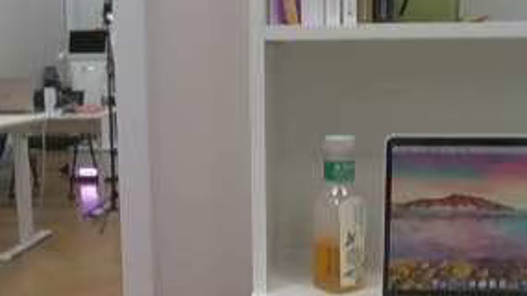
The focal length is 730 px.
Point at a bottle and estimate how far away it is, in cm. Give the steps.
Pixel: (337, 208)
Opposite edges: (339, 135), (339, 291)
Size in pixels = 291 - 135 = 156 px
Physical size ≈ 20.0 cm
Distance = focal length × physical size / size in pixels = 730 × 20.0 / 156 = 93.6 cm
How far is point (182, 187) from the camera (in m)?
1.200
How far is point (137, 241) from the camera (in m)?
1.214
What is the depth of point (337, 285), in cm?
94.2
